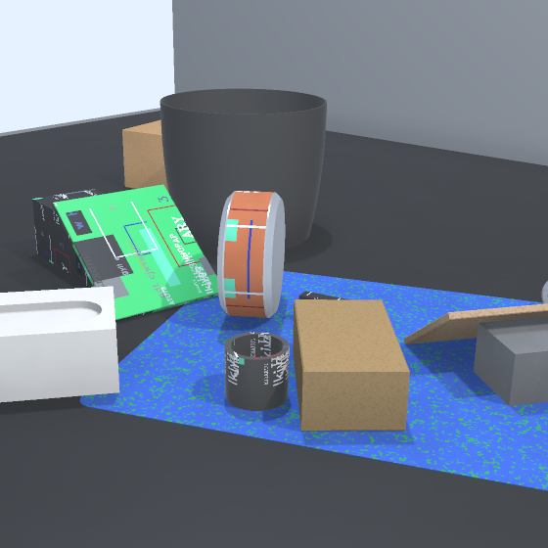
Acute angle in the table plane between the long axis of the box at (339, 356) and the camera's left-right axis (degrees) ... 89 deg
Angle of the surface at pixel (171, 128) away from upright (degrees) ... 1 deg
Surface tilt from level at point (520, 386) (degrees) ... 90 deg
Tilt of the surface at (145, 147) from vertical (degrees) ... 0 deg
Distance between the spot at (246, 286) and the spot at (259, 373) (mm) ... 98 mm
